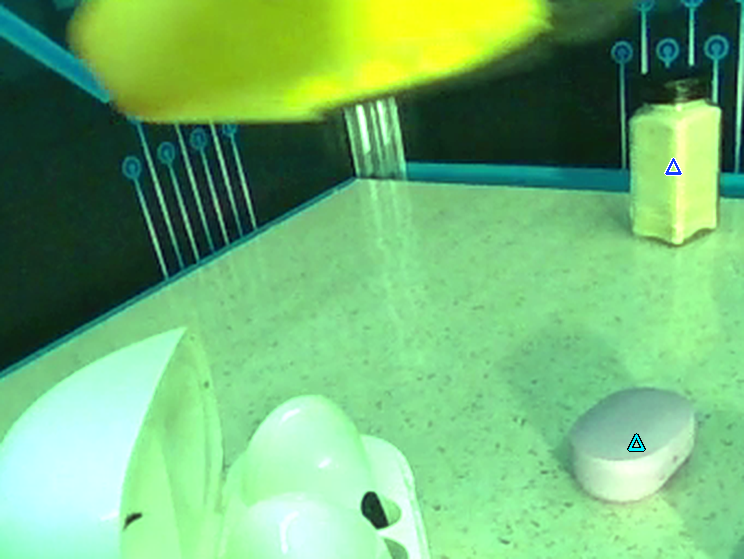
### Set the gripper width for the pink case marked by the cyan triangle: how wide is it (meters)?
0.042

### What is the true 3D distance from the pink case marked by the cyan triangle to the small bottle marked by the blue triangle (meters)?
0.257

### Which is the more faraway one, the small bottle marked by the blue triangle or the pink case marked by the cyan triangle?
small bottle

